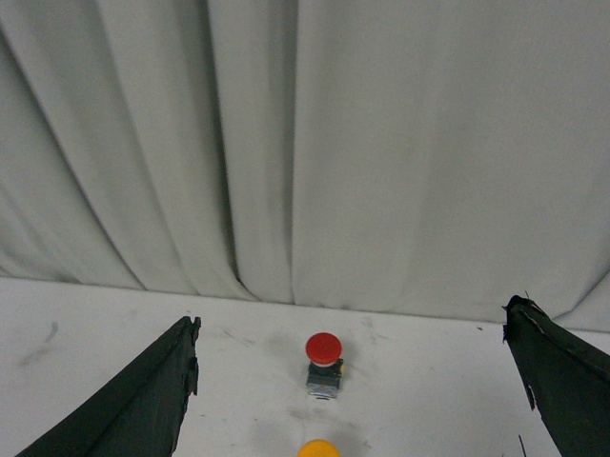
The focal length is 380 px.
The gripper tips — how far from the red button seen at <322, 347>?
30.3 centimeters.
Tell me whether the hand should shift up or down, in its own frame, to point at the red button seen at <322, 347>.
Down.
